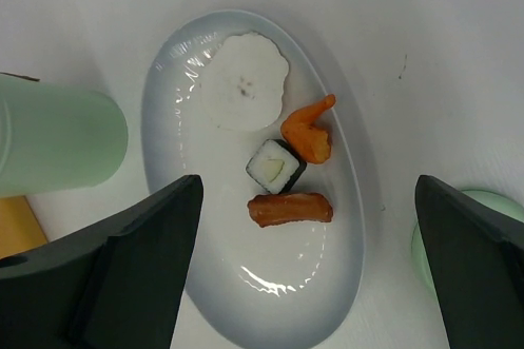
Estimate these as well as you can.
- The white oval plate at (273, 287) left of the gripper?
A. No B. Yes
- B
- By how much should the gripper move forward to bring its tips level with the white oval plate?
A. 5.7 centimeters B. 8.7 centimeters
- A
